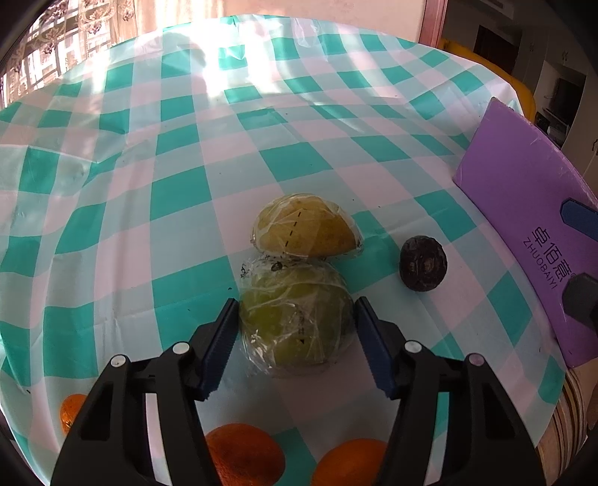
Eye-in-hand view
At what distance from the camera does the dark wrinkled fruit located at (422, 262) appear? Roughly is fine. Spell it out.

twelve centimetres

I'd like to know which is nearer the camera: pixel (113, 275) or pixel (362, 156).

pixel (113, 275)

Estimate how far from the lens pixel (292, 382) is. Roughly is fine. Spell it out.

eleven centimetres

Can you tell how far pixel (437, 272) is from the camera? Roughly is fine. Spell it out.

thirteen centimetres

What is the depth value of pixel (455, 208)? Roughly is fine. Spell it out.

twenty centimetres

